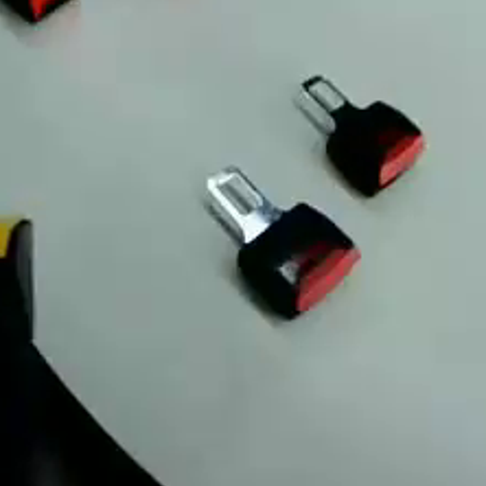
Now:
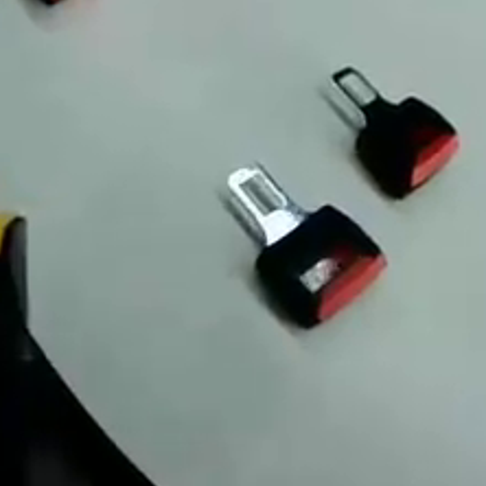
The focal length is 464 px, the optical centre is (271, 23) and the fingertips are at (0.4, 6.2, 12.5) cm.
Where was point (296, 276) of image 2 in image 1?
[276, 270]
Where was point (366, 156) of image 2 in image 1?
[337, 158]
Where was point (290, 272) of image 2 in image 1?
[270, 267]
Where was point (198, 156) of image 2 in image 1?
[176, 164]
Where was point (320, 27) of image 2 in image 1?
[290, 38]
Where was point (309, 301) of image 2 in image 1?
[289, 293]
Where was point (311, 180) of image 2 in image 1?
[286, 181]
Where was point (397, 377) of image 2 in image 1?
[377, 366]
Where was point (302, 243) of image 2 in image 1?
[278, 239]
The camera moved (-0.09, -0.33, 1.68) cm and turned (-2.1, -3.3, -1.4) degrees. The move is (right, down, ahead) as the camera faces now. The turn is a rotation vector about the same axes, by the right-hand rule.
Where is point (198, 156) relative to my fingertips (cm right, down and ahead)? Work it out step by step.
Match in image 1: (176, 164)
Lens distortion: too large to triangulate
Estimated depth ≈ 24.7 cm
Right of the camera ≈ -4.1 cm
Down from the camera ≈ 7.4 cm
Offset = (right, down, depth) − fingertips = (-4.1, 7.4, 24.7) − (0.4, 6.2, 12.5) = (-4.5, 1.2, 12.2) cm
Would the fingertips close on that exact spot? no
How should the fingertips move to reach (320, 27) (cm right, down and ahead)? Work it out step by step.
Match in image 1: (290, 38)
Lens distortion: small
Without the rotation = (290, 38) rotated by (2.1, 3.3, 1.4) degrees = (317, 22)
Disparity in y = 22 − 27 = -5 px, too small to triangulate
Estimated depth ≈ 33.6 cm
Right of the camera = (x − centre x) × depth ÷ focal length = (320 − 271) × 33.6 ÷ 464 = 3.5 cm
Down from the camera = (y − centre y) × depth ÷ focal length = (27 − 23) × 33.6 ÷ 464 = 0.3 cm
Offset = (right, down, depth) − fingertips = (3.5, 0.3, 33.6) − (0.4, 6.2, 12.5) = (3.1, -5.9, 21.1) cm
Would the fingertips close on that exact spot? no
